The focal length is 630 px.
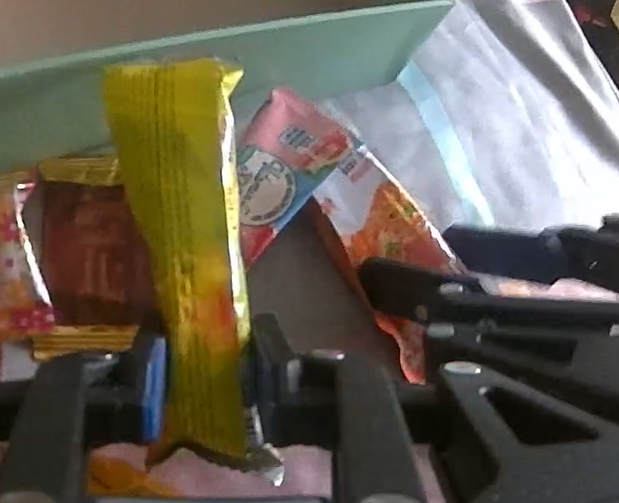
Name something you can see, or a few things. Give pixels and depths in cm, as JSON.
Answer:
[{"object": "green box", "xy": [31, 117], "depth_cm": 17.3}, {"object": "long yellow-green snack bar", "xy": [183, 217], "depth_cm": 13.8}]

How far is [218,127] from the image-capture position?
139mm

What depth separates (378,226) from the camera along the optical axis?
226mm

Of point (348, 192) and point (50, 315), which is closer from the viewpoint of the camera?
point (50, 315)

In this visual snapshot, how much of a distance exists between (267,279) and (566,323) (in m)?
0.109

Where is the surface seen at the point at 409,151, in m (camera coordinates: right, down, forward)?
(0.045, -0.043, 0.272)

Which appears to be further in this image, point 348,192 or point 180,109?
point 348,192

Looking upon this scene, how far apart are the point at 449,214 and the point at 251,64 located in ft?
0.368

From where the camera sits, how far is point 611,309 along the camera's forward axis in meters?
0.145

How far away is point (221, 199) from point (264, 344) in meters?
0.035

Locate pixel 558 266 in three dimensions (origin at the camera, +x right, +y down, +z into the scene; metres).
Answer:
(0.092, 0.007, 0.217)

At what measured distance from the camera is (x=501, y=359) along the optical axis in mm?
143

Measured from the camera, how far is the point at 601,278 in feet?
0.681

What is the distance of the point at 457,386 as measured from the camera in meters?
0.095

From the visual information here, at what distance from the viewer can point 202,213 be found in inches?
5.43

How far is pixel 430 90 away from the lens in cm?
29.2

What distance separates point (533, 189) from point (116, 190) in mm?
202

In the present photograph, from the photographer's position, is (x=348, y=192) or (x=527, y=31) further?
(x=527, y=31)
